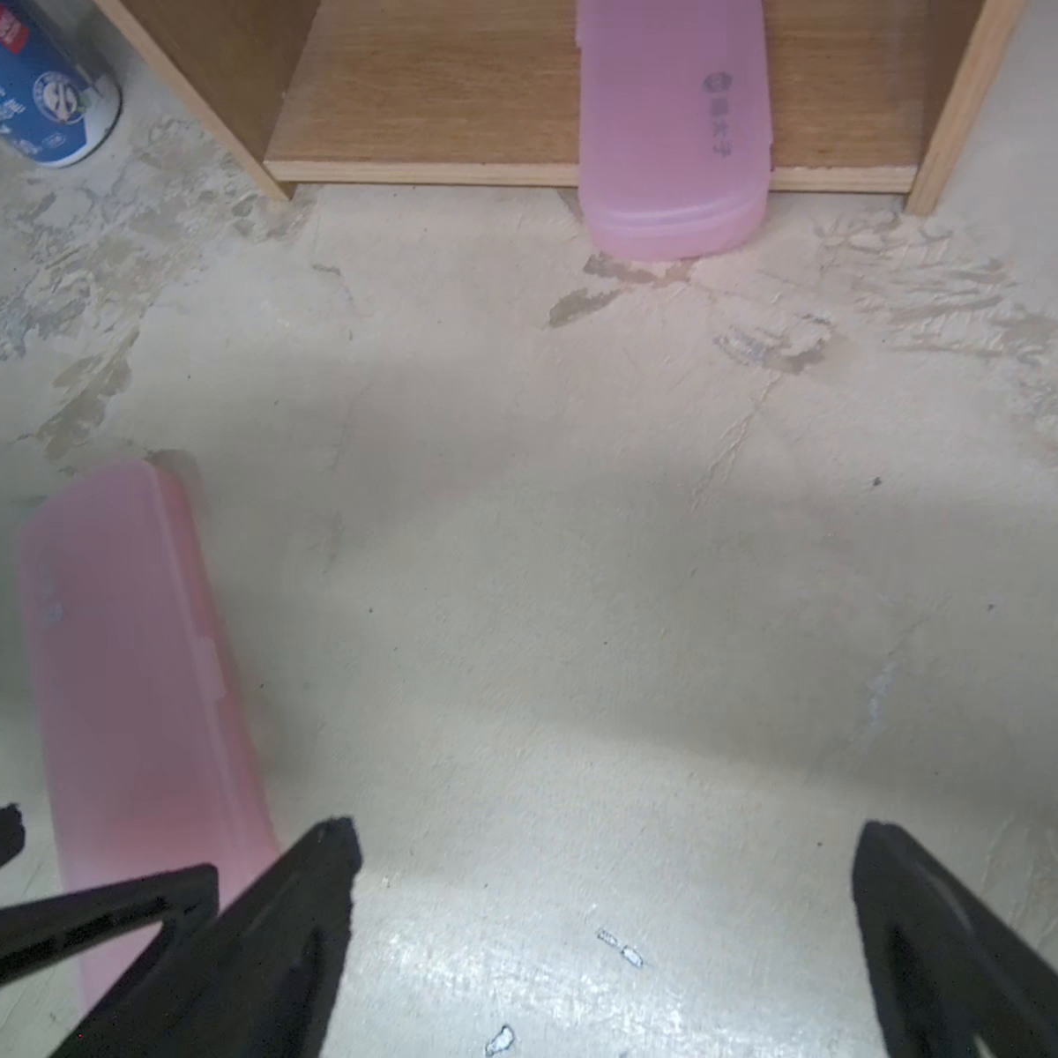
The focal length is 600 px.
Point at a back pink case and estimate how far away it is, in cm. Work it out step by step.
Pixel: (158, 802)
Edges: (39, 719), (232, 670)
Size in the image = √((232 − 39)² + (719 − 670)²) = 199 px
Actual size ≈ 8.1 cm
Distance = focal length × actual size ÷ size in the image = 600 × 8.1 ÷ 199 = 24.4 cm
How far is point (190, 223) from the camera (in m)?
0.331
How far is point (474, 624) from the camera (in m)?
0.241
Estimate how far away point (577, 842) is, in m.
0.213
